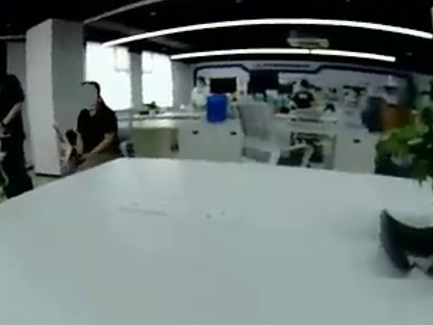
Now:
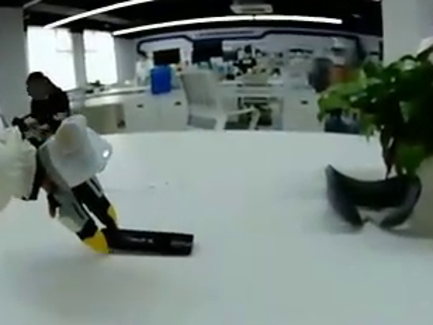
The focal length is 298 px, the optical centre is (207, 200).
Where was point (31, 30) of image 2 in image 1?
[90, 46]
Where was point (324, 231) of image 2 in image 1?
[373, 273]
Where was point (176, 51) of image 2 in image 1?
[233, 80]
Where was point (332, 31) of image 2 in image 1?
[386, 69]
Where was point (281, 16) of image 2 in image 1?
[337, 51]
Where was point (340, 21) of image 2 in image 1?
[394, 59]
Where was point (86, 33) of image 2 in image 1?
[144, 54]
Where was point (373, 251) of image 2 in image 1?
[418, 295]
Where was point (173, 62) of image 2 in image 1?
[229, 91]
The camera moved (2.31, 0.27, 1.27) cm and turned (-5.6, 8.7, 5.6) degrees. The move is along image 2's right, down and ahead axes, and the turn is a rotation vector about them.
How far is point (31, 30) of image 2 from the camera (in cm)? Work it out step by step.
Match in image 1: (90, 46)
Lens distortion: too large to triangulate
Depth by eye ≈ 347.6 cm
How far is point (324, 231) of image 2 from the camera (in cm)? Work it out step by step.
Match in image 1: (373, 273)
Lens distortion: too large to triangulate
Depth by eye ≈ 44.2 cm
